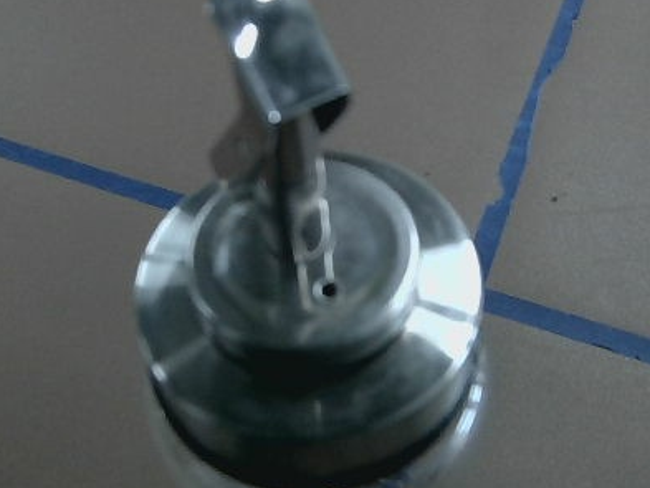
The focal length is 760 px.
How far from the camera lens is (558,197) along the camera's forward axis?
0.322 metres

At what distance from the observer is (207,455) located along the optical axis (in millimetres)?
117

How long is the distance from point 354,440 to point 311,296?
0.022 m

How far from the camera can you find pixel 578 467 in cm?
25.8

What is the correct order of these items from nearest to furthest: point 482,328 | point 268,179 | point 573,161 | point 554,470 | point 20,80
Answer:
1. point 268,179
2. point 554,470
3. point 482,328
4. point 573,161
5. point 20,80

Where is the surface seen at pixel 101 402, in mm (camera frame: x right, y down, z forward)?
(-80, 57, 280)

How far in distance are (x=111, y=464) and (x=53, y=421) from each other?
0.028 m

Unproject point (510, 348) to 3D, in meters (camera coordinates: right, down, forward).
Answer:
(0.068, 0.038, 0.284)

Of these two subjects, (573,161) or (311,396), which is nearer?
(311,396)

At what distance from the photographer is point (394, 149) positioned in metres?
0.341

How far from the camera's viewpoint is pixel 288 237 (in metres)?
0.117

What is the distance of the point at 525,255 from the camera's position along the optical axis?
0.306 metres

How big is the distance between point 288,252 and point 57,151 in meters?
0.265

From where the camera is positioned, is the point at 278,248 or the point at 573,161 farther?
the point at 573,161

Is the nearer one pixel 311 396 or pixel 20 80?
pixel 311 396

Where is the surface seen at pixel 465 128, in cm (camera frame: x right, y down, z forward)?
(6.4, -5.3, 34.7)

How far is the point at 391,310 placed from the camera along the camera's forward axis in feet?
0.376

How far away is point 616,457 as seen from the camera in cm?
25.9

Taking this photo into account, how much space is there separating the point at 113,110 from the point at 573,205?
21.5 centimetres

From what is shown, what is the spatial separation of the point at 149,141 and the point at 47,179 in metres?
0.048

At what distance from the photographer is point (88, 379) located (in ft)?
0.936

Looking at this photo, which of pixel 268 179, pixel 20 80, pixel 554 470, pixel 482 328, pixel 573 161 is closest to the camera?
pixel 268 179

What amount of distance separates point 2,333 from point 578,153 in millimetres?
250
